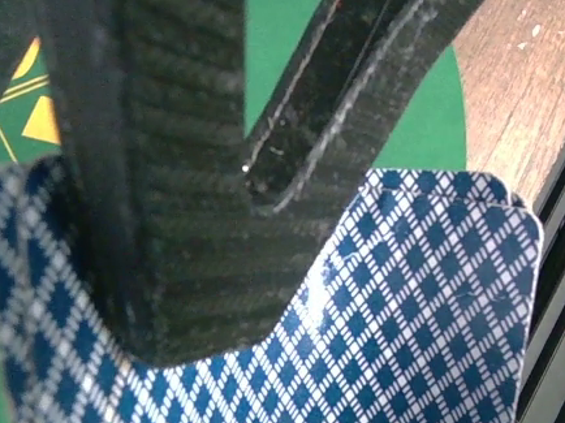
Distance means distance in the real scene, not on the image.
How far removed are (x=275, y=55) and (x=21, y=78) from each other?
0.464 feet

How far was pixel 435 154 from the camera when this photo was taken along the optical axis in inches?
12.17

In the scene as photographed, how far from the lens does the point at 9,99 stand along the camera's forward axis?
0.969ft

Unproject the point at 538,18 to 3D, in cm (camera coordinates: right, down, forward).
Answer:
(17.0, -12.9, 32.4)

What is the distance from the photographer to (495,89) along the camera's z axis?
12.49 inches

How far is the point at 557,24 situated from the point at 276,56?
19.2 cm

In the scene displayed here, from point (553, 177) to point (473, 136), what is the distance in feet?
0.216

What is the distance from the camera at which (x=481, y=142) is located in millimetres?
314

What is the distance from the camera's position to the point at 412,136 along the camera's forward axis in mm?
309

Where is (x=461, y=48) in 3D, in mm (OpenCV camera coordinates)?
(115, -105, 318)

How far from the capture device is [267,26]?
30.9 cm

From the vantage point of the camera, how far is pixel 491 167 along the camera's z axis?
1.026 ft

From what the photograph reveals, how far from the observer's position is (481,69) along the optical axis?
318 mm

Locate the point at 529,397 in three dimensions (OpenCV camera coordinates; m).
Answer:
(0.153, 0.116, 0.301)

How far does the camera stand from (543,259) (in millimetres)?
324
